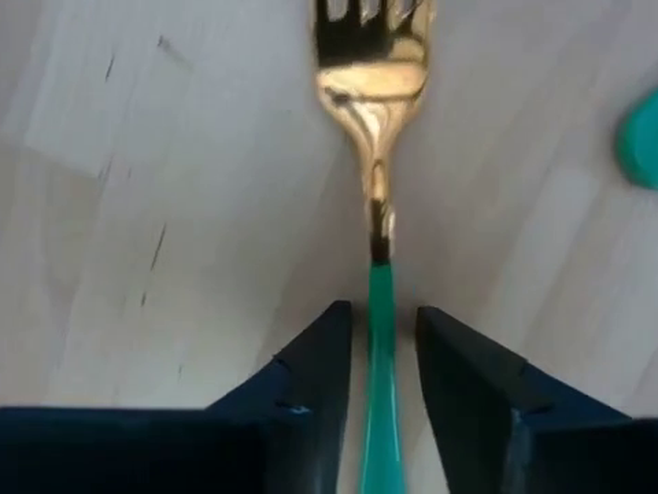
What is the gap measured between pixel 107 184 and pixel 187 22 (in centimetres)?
3.8

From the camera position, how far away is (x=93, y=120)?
0.309 feet

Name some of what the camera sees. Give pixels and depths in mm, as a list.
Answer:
- fork [374, 124]: 93 mm

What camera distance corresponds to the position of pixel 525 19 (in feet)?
0.30

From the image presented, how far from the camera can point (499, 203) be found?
3.89 inches

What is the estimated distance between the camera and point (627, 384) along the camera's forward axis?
10.8 centimetres

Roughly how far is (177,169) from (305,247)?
1.28 inches

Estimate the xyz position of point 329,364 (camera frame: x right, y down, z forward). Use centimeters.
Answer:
(0.0, 2.0, 7.5)

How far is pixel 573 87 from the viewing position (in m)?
0.09

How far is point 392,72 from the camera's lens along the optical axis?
0.301 feet

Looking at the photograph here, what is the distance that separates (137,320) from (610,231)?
111 millimetres

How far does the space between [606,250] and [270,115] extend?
82 millimetres

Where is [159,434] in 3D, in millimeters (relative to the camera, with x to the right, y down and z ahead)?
(-13, 15, 34)

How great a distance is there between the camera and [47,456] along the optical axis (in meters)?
0.04

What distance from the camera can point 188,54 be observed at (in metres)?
0.09
